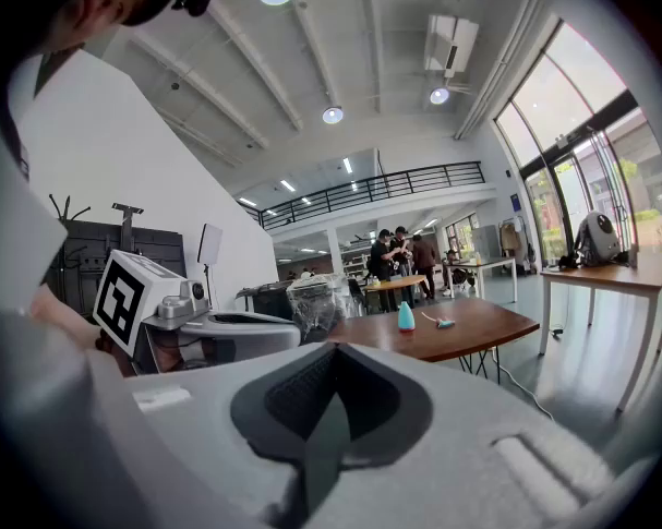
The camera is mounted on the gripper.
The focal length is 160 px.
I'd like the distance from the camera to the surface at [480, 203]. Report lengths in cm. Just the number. 408.0
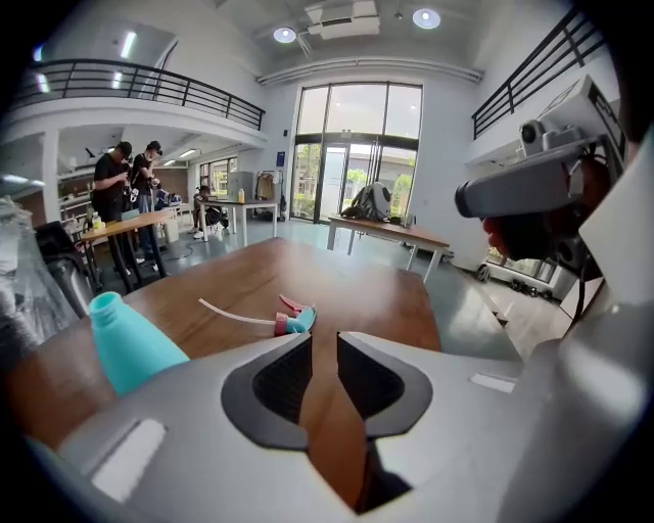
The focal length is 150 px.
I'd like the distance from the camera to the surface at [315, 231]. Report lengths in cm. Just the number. 377.0
